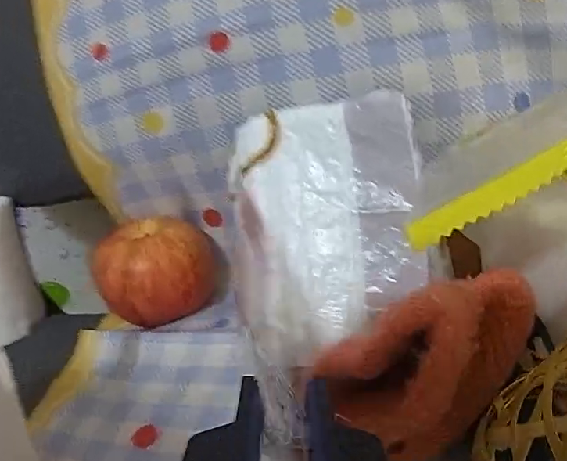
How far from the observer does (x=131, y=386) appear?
263 millimetres

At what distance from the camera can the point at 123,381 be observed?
0.885ft

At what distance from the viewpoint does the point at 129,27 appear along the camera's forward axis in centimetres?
26.9

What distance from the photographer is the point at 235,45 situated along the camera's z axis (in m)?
0.257

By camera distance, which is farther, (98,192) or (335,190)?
(98,192)

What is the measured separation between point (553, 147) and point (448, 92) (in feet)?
0.567

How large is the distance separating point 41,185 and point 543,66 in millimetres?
353

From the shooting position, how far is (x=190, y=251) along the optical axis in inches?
11.88

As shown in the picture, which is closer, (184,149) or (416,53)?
(416,53)

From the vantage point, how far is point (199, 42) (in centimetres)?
26.2

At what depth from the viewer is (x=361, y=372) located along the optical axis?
5.48 inches

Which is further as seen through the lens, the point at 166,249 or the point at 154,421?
the point at 166,249

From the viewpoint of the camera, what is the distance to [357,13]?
235mm

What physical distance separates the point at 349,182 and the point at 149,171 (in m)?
0.164

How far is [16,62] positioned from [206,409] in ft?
0.901

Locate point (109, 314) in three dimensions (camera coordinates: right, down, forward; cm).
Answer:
(-13.0, 6.1, 34.0)

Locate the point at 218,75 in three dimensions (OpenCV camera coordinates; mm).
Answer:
(-37, -90, 268)
